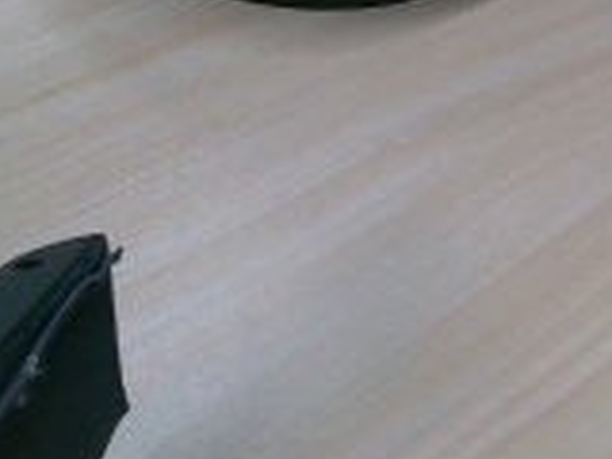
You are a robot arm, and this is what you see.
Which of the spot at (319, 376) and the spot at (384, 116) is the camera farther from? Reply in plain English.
The spot at (384, 116) is deeper.
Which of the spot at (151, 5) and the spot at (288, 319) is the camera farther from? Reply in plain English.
The spot at (151, 5) is deeper.
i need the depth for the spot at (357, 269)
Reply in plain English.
That's 16.8 cm.
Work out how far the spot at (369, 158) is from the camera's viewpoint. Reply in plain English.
I'd estimate 18.3 cm.
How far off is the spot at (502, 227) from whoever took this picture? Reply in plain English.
Estimated at 18.2 cm.
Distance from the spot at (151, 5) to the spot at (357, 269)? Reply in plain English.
7.8 cm or so.
